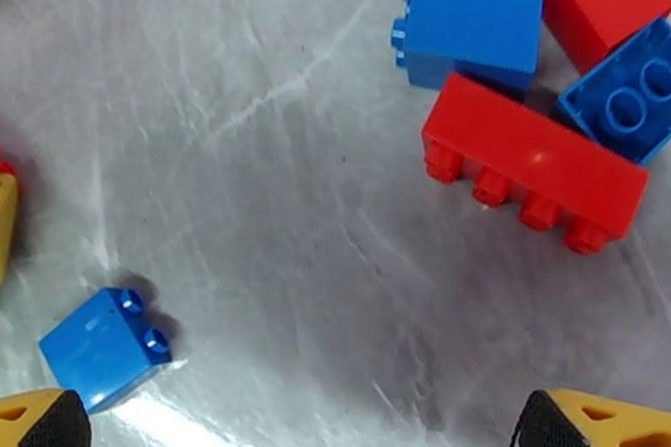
<question>Because of the long red lego seen at 521,155, which side of the frame is the risky lane, left or right?</question>
<answer>right</answer>
<question>Compared with the blue brick seen at 638,98, which side edge of the frame is the blue lego seen at 103,350 farther from, right or left?</question>
<answer>right</answer>
<question>With 12 o'clock as straight ahead, which is closer to the direction of the blue lego seen at 103,350 for a viewer in front of the camera looking back at it: 9 o'clock or 3 o'clock?</question>
<answer>3 o'clock</answer>
<question>Which side of the long red lego seen at 521,155 would I tap, left or right as seen in the image, to move it farther from the blue brick seen at 638,98?</question>
<answer>right</answer>
<question>Going from the top of the image toward the bottom, which do you get to later: the blue brick seen at 638,98 or the blue lego seen at 103,350?</question>
<answer>the blue lego</answer>
